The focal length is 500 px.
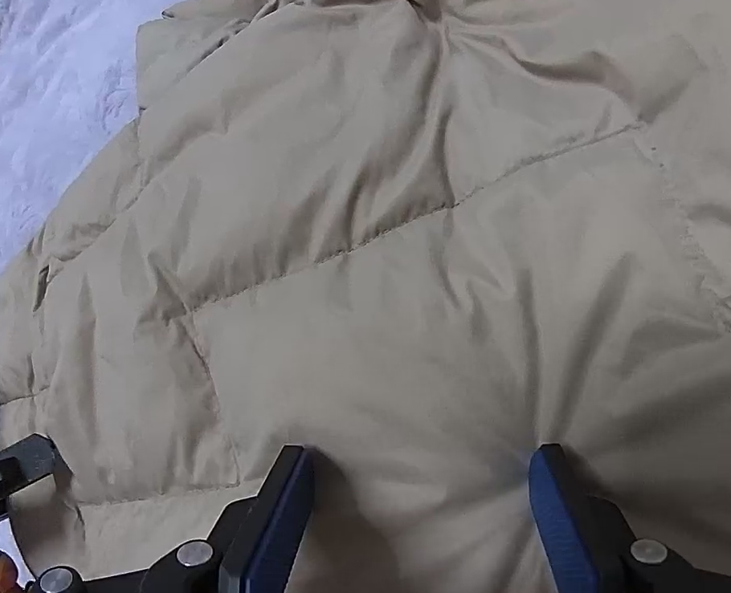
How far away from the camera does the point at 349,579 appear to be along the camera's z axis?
0.11 metres

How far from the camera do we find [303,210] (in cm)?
13.3

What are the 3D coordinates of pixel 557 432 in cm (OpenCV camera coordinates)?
(4.2, 3.0, 10.0)

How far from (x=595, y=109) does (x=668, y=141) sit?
2.0cm

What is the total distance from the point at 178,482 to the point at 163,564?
3.28 inches

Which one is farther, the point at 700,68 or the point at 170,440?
the point at 170,440

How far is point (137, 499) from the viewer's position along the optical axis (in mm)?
159

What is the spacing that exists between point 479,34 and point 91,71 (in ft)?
1.17

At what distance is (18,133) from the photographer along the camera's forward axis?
39.3 centimetres

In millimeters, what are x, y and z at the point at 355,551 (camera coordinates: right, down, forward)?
(-4, 64, 113)

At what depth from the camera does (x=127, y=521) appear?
15.9cm

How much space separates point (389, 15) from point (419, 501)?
140mm

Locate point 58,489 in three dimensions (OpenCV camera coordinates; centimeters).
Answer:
(-14.4, 8.4, 18.3)

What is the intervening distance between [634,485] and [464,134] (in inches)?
3.75

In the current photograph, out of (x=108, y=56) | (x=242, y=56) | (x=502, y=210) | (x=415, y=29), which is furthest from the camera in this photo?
(x=108, y=56)

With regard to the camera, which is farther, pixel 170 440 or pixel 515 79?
pixel 170 440

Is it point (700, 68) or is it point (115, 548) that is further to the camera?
point (115, 548)

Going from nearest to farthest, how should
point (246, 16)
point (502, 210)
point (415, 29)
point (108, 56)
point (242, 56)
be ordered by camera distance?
point (502, 210) → point (415, 29) → point (242, 56) → point (246, 16) → point (108, 56)

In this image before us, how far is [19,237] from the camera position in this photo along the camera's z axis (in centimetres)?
35.3

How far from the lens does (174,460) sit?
0.483 feet

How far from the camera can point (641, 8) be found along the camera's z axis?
9.8 cm

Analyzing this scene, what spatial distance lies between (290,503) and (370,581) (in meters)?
0.03

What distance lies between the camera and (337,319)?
125 millimetres
